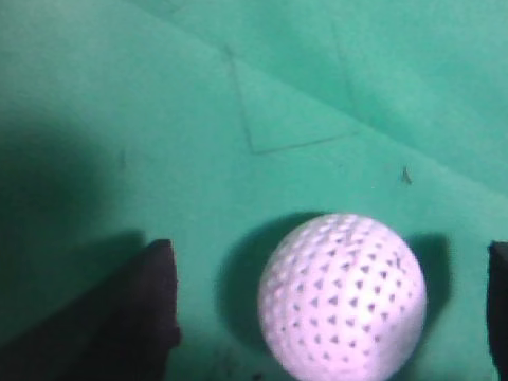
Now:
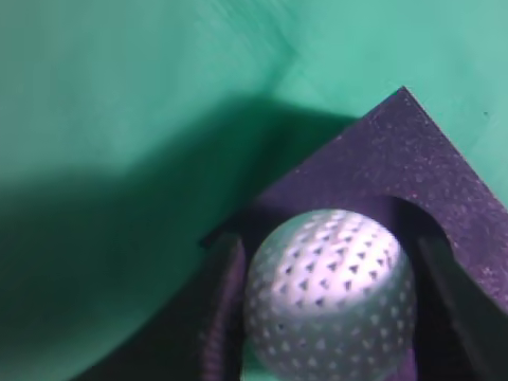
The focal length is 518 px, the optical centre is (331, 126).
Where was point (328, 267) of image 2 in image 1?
moved
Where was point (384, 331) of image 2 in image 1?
moved
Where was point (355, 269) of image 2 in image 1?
moved
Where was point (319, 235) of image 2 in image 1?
moved
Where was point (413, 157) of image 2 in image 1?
out of view
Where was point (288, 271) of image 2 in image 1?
moved
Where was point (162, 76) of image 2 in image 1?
out of view
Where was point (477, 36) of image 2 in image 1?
out of view
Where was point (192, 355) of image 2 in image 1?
on the gripper
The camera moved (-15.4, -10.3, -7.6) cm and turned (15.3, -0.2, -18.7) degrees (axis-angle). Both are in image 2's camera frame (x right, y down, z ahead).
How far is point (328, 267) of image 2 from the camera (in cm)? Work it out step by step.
In image 1: it moved, so can't triangulate
Depth ≈ 10.6 cm
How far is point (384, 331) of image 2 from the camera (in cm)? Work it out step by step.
In image 1: it moved, so can't triangulate
Depth ≈ 10.2 cm
